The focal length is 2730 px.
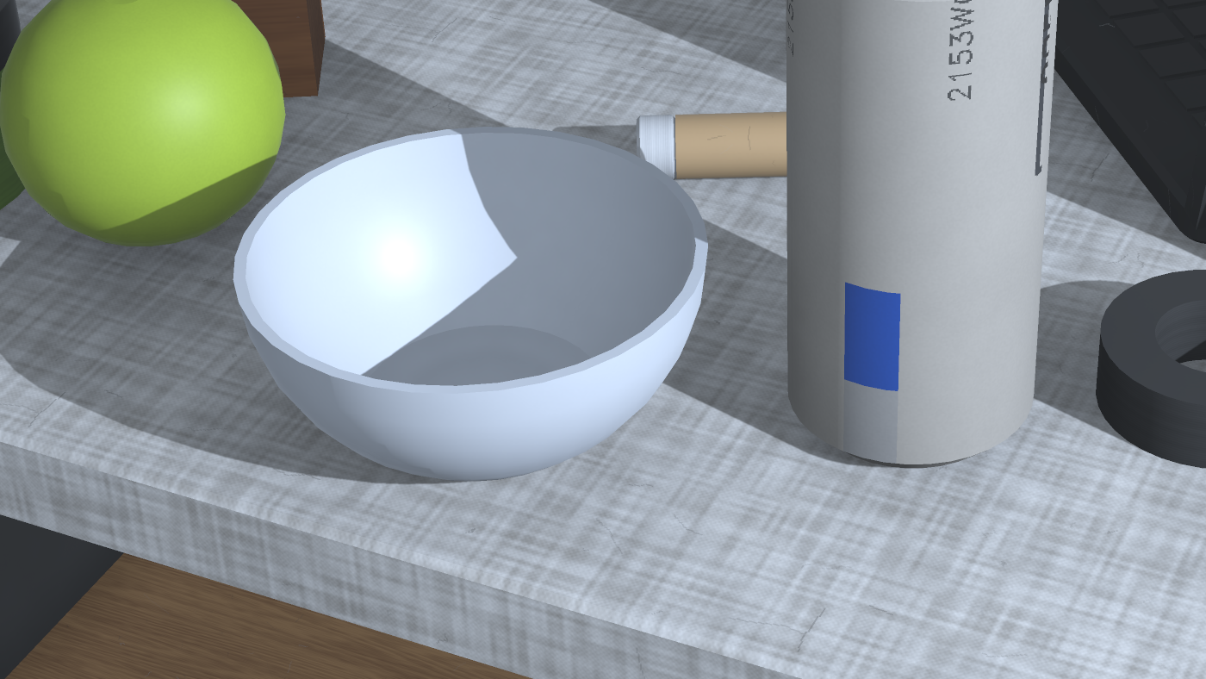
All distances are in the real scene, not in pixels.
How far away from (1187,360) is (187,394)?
0.26 meters

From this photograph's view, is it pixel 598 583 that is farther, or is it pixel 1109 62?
pixel 1109 62

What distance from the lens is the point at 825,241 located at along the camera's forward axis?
0.64 metres

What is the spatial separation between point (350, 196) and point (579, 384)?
0.11 m

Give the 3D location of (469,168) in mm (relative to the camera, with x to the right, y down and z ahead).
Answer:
(-35, -45, 719)

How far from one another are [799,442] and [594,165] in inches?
3.59

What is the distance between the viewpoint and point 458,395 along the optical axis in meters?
0.62

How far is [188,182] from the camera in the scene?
732 mm

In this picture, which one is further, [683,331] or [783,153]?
[783,153]

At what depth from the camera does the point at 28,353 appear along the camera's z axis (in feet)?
2.39

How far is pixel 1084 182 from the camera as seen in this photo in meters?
0.78

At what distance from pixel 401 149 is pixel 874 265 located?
5.65 inches

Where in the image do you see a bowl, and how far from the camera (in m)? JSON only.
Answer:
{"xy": [474, 296], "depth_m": 0.723}

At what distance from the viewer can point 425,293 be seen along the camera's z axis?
0.72 m

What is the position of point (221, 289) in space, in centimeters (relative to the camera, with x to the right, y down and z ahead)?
(-10.5, -1.4, 75.0)

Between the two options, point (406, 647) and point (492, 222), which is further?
point (406, 647)

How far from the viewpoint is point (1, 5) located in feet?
2.52

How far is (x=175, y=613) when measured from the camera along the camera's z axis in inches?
61.79
